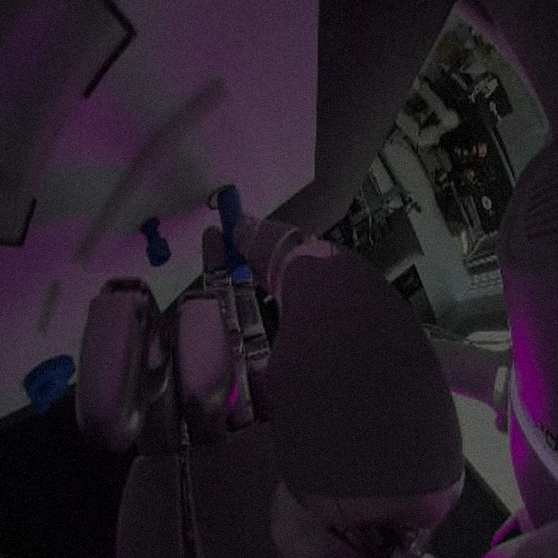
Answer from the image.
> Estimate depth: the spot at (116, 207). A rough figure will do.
79 mm
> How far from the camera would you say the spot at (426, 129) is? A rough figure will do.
1686 mm
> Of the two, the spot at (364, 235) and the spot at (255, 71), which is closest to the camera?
the spot at (255, 71)
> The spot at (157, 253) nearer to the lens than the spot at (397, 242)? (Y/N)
Y
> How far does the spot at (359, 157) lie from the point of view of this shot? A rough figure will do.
260 mm
